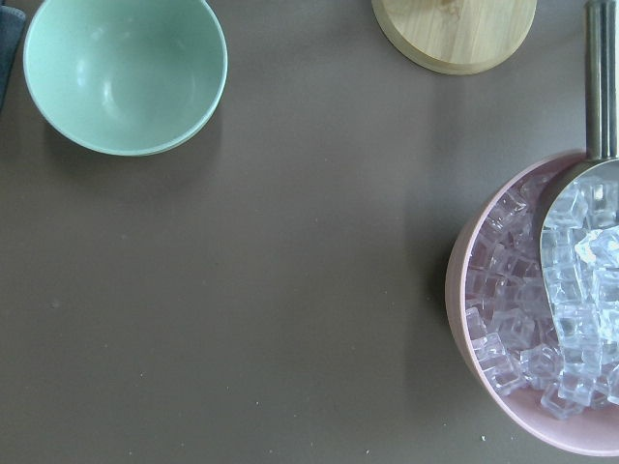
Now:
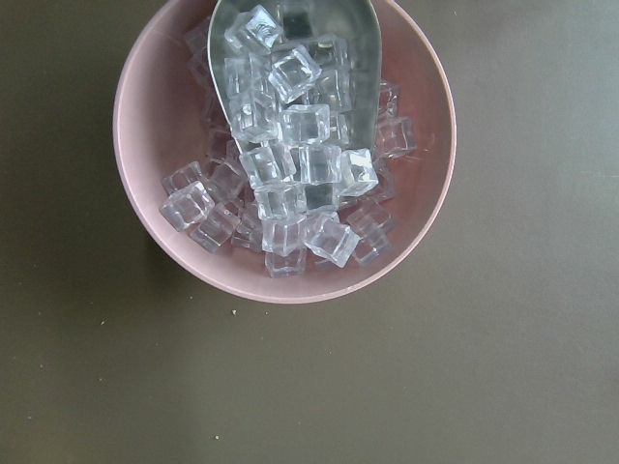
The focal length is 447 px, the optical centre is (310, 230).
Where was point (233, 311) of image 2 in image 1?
[482, 437]
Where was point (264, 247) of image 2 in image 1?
[561, 395]
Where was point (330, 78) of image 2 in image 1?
out of view
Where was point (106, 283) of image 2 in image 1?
[371, 412]
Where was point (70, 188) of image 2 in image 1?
[339, 324]
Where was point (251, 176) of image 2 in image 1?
[561, 334]
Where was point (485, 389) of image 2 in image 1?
out of view
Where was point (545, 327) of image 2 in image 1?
out of view
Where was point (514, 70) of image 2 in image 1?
out of view
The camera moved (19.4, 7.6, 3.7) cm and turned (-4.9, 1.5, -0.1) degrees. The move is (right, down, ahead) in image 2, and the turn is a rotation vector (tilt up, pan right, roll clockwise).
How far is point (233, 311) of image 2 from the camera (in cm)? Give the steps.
Match in image 1: (482, 437)
Lens distortion: small
With the camera's turn undone = (482, 437) rotated by (4.9, -1.5, 0.1) degrees = (463, 391)
Parallax in x = 463 - 233 = 230 px
Pixels from centre = 463 - 310 = 153 px
Depth = (focal length * move right - pixels from centre * move ahead) / parallax = (447 * 19.4 - 153 * 3.7) / 230 = (8671.8 - 566.1) / 230 = 8105.7 / 230 = 35.2 cm
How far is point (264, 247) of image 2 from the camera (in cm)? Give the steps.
Match in image 1: (561, 395)
Lens distortion: small
With the camera's turn undone = (561, 395) rotated by (4.9, -1.5, 0.1) degrees = (539, 351)
Parallax in x = 539 - 264 = 275 px
Pixels from centre = 539 - 310 = 229 px
Depth = (focal length * move right - pixels from centre * move ahead) / parallax = (447 * 19.4 - 229 * 3.7) / 275 = (8671.8 - 847.3) / 275 = 7824.5 / 275 = 28.5 cm
